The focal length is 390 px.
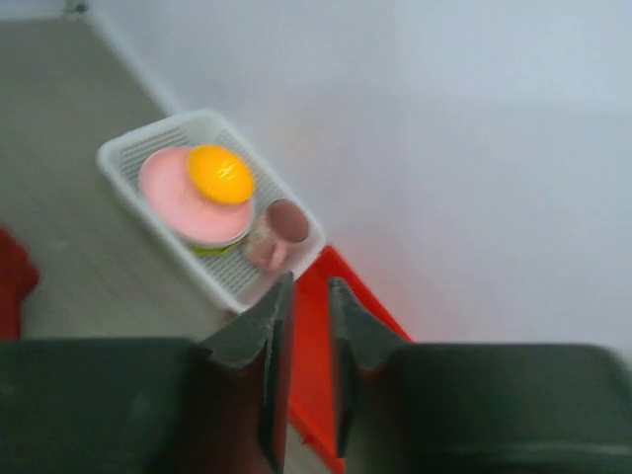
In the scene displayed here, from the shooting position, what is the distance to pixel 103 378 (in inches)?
1.28

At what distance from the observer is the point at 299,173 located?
74.4 cm

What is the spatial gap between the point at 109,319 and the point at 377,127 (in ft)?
1.648

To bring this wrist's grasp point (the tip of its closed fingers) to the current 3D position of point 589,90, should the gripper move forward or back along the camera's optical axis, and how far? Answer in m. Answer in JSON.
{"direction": "forward", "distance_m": 0.307}

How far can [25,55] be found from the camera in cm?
69.4

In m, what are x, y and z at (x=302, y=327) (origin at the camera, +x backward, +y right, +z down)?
(-0.739, -0.028, 0.173)

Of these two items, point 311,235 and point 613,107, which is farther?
point 311,235

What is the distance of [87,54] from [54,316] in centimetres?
54.5

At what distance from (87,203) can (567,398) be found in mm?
719

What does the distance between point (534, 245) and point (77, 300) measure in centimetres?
67.5

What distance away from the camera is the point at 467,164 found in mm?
571

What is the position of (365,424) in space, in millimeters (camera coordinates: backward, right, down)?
(-59, 7, 29)

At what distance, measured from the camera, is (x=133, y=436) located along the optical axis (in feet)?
0.098

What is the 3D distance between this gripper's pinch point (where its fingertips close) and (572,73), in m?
0.484

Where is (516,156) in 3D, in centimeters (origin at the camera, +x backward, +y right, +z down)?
(-53.1, 27.6, -11.1)

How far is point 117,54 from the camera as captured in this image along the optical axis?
81.5 centimetres

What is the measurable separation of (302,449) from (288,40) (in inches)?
26.33

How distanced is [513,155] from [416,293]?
0.309 meters

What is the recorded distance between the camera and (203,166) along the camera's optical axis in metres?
0.661

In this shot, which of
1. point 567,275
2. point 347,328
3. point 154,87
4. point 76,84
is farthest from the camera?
point 154,87

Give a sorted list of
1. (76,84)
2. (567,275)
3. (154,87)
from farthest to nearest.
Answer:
(154,87) → (76,84) → (567,275)

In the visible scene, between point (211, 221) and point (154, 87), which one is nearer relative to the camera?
point (211, 221)

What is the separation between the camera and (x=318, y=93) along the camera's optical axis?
0.645 metres

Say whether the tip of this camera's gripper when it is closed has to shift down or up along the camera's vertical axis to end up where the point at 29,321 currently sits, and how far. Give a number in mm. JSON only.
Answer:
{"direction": "down", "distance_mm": 95}

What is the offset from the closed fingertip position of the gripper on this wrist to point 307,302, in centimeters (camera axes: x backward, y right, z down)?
(-62.4, -1.7, 11.4)

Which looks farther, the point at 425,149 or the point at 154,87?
the point at 154,87

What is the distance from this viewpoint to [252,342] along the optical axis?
3.14 inches
